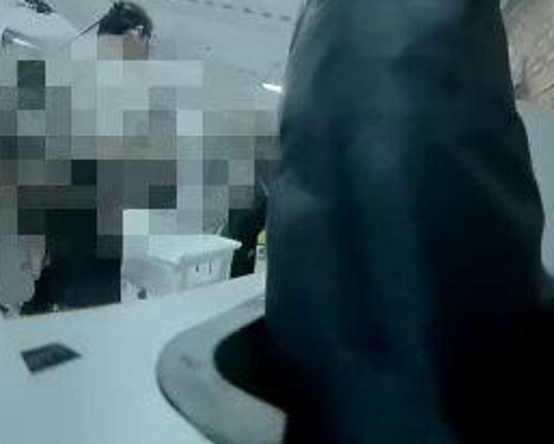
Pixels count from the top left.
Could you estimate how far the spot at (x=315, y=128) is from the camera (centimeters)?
about 7.0 cm

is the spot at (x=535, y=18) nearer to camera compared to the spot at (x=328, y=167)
no

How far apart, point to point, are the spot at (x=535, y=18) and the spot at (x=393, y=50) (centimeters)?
about 164.9 cm

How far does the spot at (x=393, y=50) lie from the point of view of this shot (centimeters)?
about 5.9 cm

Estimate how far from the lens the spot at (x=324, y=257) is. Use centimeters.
about 7.0 cm

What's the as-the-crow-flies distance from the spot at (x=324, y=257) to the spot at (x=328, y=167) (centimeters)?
about 1.9 cm

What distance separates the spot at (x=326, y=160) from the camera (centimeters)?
about 6.9 cm

